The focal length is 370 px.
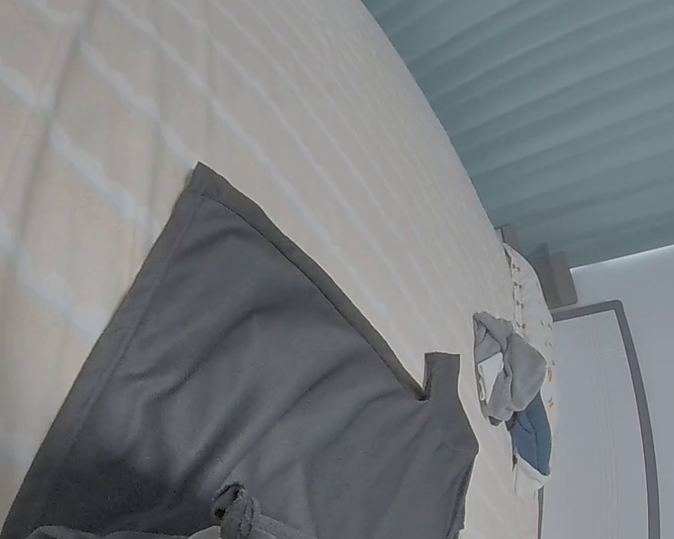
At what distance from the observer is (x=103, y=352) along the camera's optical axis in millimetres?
163

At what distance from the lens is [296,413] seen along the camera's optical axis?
0.866 feet

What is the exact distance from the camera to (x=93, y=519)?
121mm

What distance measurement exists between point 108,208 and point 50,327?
0.083m

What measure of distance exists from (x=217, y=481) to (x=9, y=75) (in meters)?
0.280

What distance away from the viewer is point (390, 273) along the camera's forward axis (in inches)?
20.07

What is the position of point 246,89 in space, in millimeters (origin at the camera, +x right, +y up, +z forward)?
(-83, 186, 365)

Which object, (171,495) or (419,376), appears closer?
(171,495)

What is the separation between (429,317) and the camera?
0.589 m

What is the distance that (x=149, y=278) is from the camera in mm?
200

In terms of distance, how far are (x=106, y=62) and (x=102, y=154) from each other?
0.087 meters

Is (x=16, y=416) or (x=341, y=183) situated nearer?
(x=16, y=416)

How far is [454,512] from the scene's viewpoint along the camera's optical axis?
486 mm

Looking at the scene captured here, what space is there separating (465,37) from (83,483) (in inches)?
69.47

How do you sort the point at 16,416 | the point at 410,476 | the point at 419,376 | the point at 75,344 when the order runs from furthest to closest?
1. the point at 419,376
2. the point at 410,476
3. the point at 75,344
4. the point at 16,416

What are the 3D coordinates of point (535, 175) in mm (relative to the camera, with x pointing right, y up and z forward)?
(951, 463, 1769)

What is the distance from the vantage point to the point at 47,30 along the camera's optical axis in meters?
0.192

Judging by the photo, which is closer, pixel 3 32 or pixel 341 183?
pixel 3 32

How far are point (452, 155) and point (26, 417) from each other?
4.473 feet

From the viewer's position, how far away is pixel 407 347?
0.489 meters

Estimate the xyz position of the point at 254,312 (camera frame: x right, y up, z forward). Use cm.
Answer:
(-5.8, -3.0, 26.3)

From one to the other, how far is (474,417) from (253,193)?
591 mm

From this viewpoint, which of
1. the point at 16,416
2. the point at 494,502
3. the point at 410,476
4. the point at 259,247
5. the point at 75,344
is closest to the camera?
the point at 16,416
